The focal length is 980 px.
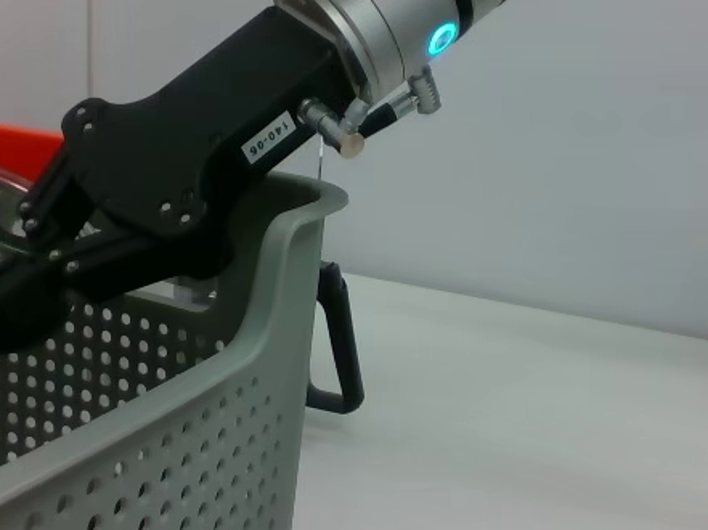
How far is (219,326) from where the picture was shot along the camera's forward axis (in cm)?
40.4

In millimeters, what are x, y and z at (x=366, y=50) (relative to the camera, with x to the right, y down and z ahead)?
(5, -78, 357)

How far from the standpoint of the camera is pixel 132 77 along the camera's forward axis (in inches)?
29.48

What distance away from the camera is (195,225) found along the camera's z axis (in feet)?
1.08

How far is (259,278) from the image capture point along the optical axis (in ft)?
0.98

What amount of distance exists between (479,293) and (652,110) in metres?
0.23

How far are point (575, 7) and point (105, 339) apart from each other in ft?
1.94

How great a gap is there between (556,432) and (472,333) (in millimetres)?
193

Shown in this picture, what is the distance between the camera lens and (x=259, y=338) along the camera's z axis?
11.64 inches

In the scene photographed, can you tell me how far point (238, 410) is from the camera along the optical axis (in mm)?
304

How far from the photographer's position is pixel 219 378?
0.894ft

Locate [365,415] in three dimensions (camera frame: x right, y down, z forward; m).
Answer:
(0.007, 0.099, 0.641)

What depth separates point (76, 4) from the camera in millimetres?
686

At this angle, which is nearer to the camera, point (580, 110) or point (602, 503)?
point (602, 503)

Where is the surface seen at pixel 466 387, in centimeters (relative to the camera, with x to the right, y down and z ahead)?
(8.1, 8.9, 70.4)

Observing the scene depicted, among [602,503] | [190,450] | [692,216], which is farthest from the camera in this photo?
[692,216]

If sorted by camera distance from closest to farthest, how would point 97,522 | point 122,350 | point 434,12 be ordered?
point 97,522 → point 434,12 → point 122,350

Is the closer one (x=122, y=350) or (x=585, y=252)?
(x=122, y=350)

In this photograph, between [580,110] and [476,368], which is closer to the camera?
[476,368]

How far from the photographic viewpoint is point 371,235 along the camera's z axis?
98.1 centimetres

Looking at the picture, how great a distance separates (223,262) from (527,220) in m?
0.59

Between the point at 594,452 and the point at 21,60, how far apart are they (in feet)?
1.46

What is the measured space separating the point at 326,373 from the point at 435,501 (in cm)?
17.8
